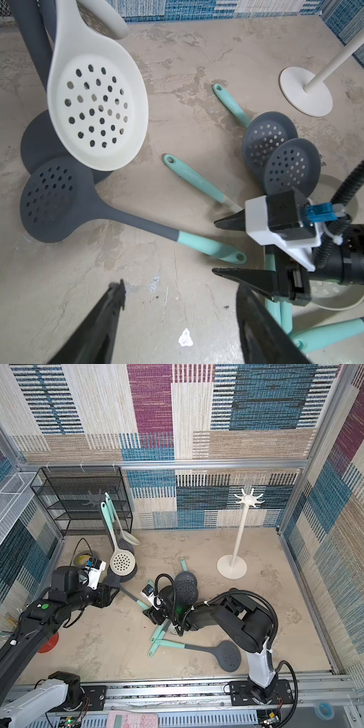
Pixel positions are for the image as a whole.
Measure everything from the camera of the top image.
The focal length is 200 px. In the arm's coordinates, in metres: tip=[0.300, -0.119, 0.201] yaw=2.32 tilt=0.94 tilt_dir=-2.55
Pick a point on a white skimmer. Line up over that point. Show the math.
White skimmer: at (96, 116)
Where the gripper would land: (149, 285)
Gap right in the image ≈ -0.064 m
Gap up in the image ≈ 0.125 m
Image right, in the arm's axes = (cos(yaw), sin(yaw)) = (cos(2.32), sin(2.32)) = (-0.681, 0.732)
Image up, in the arm's axes = (-sin(yaw), cos(yaw)) = (-0.732, -0.681)
Move = gap right × image right + gap up × image up = -0.064 × (-0.681, 0.732) + 0.125 × (-0.732, -0.681) = (-0.048, -0.132) m
New position = tip + move = (0.300, -0.119) + (-0.048, -0.132) = (0.252, -0.251) m
Distance to move = √((-0.048)² + (-0.132)²) = 0.140 m
Lined up before moving (within 0.02 m)? 0.140 ≥ 0.02, so no
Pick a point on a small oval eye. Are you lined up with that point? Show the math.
Small oval eye: at (240, 258)
Where the gripper would land: (149, 285)
Gap right in the image ≈ 0.127 m
Gap up in the image ≈ 0.032 m
Image right, in the arm's axes = (cos(yaw), sin(yaw)) = (cos(2.32), sin(2.32)) = (-0.681, 0.732)
Image up, in the arm's axes = (-sin(yaw), cos(yaw)) = (-0.732, -0.681)
Move = gap right × image right + gap up × image up = 0.127 × (-0.681, 0.732) + 0.032 × (-0.732, -0.681) = (-0.110, 0.071) m
New position = tip + move = (0.300, -0.119) + (-0.110, 0.071) = (0.190, -0.048) m
Distance to move = √((-0.110)² + 0.071²) = 0.131 m
Lined up (within 0.02 m)? 0.131 ≥ 0.02, so no
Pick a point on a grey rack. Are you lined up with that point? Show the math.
Grey rack: at (29, 41)
Where the gripper would land: (149, 285)
Gap right in the image ≈ -0.120 m
Gap up in the image ≈ 0.169 m
Image right, in the arm's axes = (cos(yaw), sin(yaw)) = (cos(2.32), sin(2.32)) = (-0.681, 0.732)
Image up, in the arm's axes = (-sin(yaw), cos(yaw)) = (-0.732, -0.681)
Move = gap right × image right + gap up × image up = -0.120 × (-0.681, 0.732) + 0.169 × (-0.732, -0.681) = (-0.042, -0.203) m
New position = tip + move = (0.300, -0.119) + (-0.042, -0.203) = (0.258, -0.322) m
Distance to move = √((-0.042)² + (-0.203)²) = 0.207 m
Lined up (within 0.02 m)? 0.207 ≥ 0.02, so no
